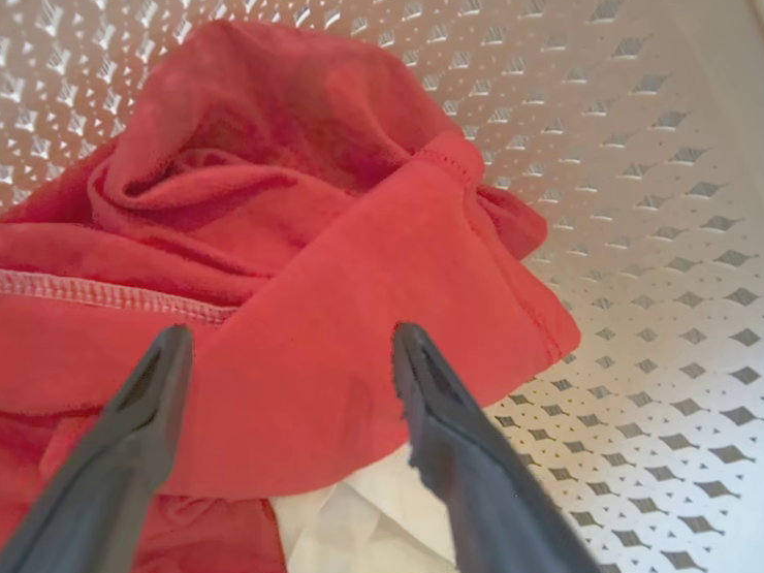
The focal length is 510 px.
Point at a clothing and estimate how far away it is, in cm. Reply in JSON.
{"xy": [230, 228], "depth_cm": 14.6}
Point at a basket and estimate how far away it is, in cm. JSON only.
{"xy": [664, 260], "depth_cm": 17.8}
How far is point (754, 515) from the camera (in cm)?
14.6
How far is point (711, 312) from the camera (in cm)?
17.1
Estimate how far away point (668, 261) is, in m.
0.18
